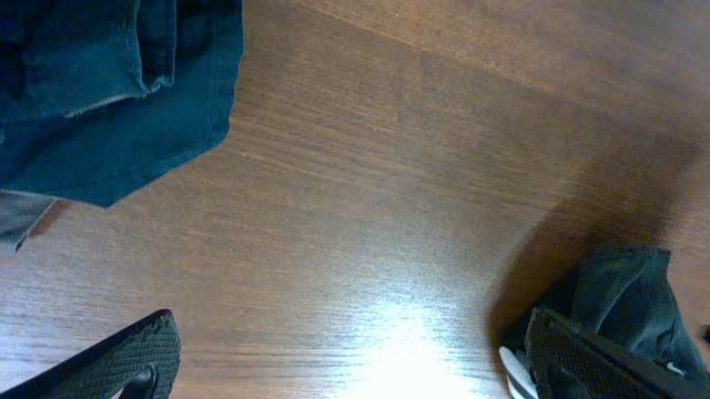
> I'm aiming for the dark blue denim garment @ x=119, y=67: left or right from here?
Left.
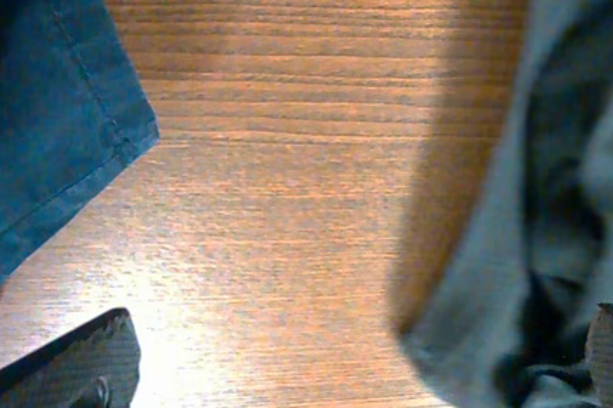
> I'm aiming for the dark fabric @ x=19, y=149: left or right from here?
Left.
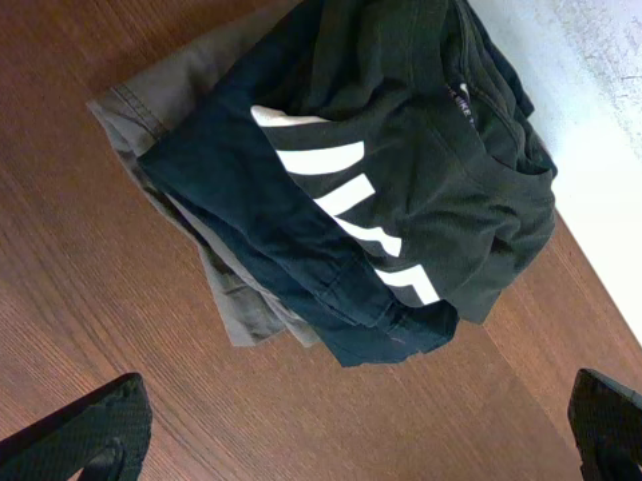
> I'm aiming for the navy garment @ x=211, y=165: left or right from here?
Left.
